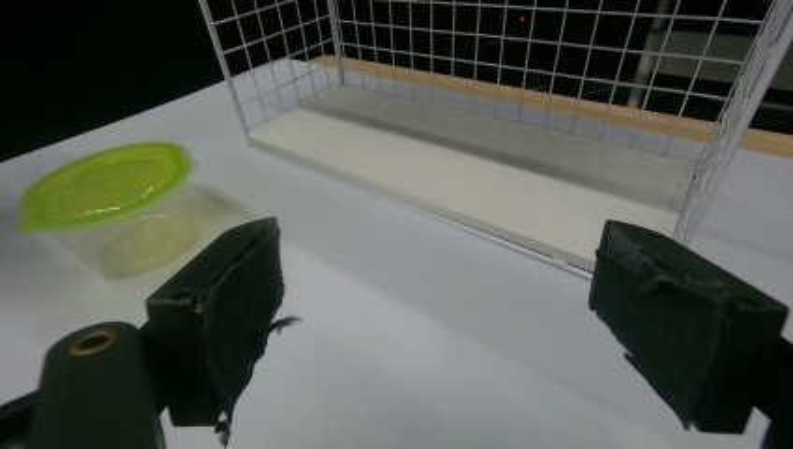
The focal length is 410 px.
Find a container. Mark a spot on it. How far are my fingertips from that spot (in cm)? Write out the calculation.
Where the fingertips would meet: pixel (427, 247), depth ≈ 11.2 cm
Container: pixel (111, 201), depth ≈ 26.0 cm
Forward = object depth - fingertip depth = 26.0 - 11.2 = 14.8 cm
Right of the fingertips ≈ -19.2 cm
Down from the fingertips ≈ -2.1 cm
Straight-line distance = √(forward² + right² + down²) = √(14.8² + (-19.2)² + (-2.1)²) = 24.3 cm
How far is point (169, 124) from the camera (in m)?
0.501
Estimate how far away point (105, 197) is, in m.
0.263
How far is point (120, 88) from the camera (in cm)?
53.7
